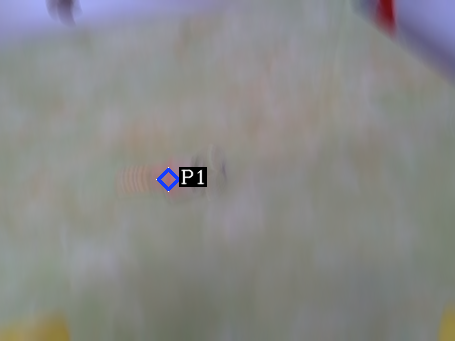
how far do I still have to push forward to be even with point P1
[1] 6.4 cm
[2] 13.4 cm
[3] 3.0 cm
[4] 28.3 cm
2
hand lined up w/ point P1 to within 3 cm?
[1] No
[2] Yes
1
